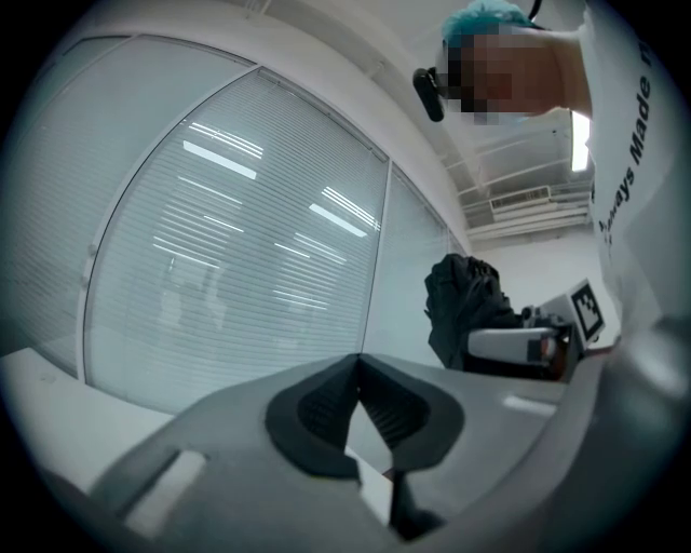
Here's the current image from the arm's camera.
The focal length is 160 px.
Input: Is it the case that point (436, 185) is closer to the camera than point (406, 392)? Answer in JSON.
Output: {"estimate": false}
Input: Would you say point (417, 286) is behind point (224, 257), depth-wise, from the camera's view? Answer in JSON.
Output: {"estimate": true}
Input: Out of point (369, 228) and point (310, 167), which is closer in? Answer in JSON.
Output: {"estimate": "point (310, 167)"}
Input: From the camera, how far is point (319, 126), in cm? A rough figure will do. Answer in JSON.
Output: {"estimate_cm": 88}
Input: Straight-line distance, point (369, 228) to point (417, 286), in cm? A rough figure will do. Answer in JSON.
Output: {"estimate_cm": 73}
